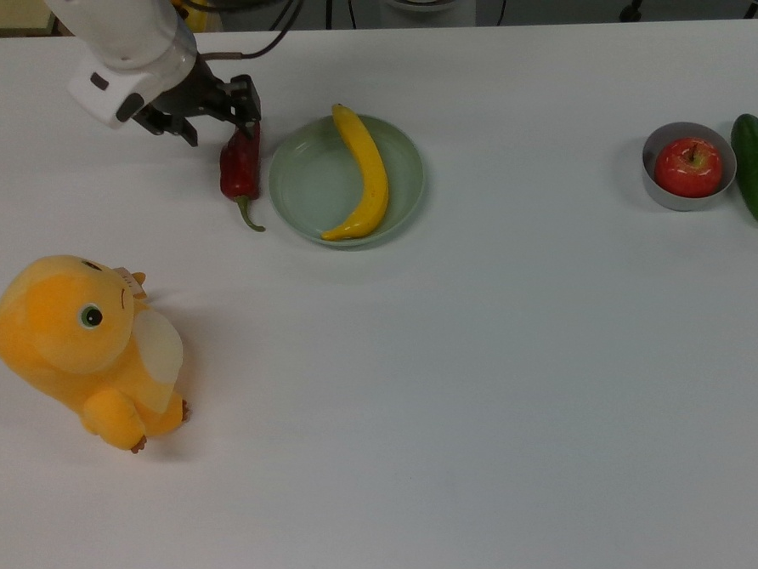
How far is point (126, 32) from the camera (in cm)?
66.4
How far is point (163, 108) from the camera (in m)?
0.80
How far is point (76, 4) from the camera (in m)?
0.62
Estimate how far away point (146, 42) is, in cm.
69.2
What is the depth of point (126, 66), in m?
0.71
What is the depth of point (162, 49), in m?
0.71
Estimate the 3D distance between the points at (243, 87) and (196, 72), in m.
0.07
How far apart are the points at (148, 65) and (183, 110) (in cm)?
9.4
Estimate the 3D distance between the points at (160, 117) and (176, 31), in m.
0.20
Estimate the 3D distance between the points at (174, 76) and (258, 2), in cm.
12.9
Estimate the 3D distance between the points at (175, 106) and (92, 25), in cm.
15.3
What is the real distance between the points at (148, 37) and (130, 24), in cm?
3.0
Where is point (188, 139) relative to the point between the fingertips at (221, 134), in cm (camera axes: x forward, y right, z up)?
-2.1, -3.3, -1.0
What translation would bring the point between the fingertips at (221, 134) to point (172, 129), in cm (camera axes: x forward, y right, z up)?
-5.1, -4.0, -0.5
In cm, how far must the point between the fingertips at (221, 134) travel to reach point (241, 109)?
6.7
